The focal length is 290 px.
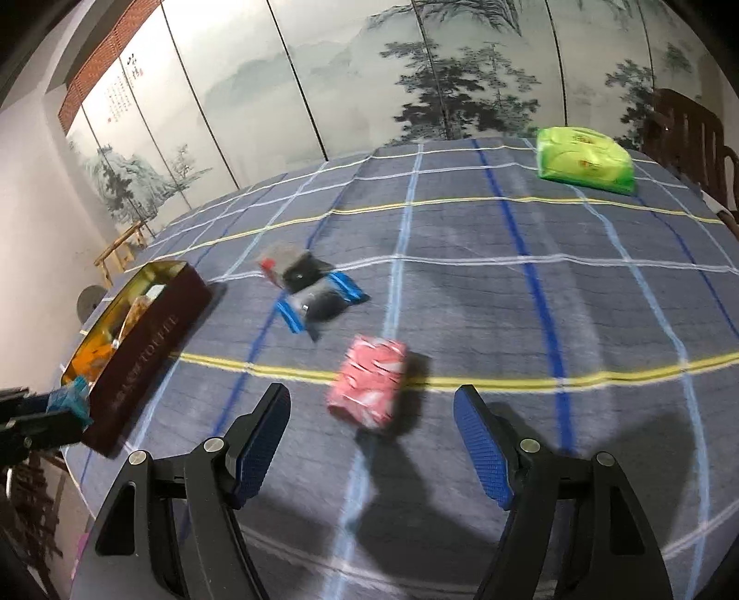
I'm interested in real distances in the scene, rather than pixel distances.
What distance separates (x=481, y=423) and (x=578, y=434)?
0.243 ft

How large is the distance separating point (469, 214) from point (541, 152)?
14.6 cm

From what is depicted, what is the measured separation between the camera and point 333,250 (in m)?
0.275

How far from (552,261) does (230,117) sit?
132.8 cm

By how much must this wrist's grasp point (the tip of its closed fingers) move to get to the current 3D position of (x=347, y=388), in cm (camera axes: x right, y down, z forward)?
(-1.3, 0.1, 0.8)

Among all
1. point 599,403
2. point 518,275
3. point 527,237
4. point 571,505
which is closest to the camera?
point 571,505

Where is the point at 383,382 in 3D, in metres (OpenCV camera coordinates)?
(0.006, 0.034, 0.135)

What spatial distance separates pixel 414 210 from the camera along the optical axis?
29.3cm

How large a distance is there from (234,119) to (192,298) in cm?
113.3

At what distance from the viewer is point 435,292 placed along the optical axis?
0.199 metres

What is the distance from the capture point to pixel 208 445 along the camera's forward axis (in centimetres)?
6.9

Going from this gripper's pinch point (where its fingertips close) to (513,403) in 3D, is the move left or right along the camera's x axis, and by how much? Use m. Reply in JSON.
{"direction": "right", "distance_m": 0.073}

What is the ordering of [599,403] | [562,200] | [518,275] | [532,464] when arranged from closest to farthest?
1. [532,464]
2. [599,403]
3. [518,275]
4. [562,200]

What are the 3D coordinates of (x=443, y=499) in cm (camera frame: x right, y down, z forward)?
(3.3, 8.6, 10.8)

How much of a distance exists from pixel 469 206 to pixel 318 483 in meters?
0.280

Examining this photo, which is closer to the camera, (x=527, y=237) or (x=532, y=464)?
(x=532, y=464)

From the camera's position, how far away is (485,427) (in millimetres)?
82

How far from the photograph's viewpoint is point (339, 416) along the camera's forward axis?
0.502 ft

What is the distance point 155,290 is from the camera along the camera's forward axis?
32.2cm

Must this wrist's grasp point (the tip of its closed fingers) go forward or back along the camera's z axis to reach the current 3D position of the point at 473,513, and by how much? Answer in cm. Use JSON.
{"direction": "back", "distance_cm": 3.1}

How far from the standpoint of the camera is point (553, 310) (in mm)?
159

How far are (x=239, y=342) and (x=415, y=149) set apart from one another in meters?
0.453

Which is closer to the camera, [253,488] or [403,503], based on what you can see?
[253,488]

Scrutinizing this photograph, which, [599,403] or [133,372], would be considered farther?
[133,372]

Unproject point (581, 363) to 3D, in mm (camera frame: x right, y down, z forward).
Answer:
(121, 29, 129)

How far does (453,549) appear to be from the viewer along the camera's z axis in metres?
0.089

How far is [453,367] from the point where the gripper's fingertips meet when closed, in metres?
0.053
